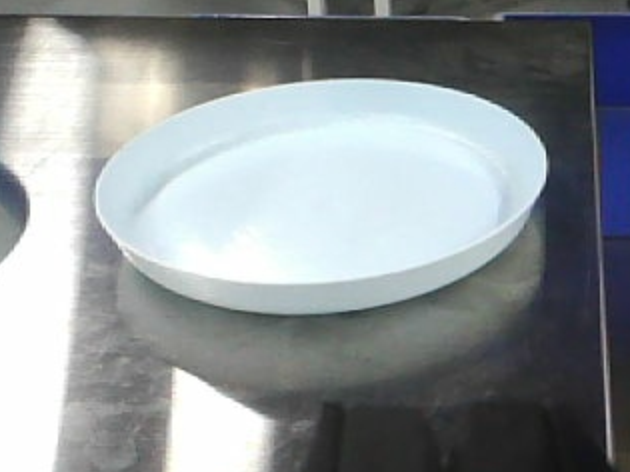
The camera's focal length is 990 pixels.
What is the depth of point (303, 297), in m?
0.336
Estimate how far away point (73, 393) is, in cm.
32.0
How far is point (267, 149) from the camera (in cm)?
46.8
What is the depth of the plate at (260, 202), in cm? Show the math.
Real size ≈ 17.5 cm
Opposite edges: (101, 219), (545, 174)
Size in pixels = √((545 - 101)² + (219 - 174)²) = 446 px
Depth = focal length × real size / size in pixels = 990 × 17.5 / 446 = 38.8 cm
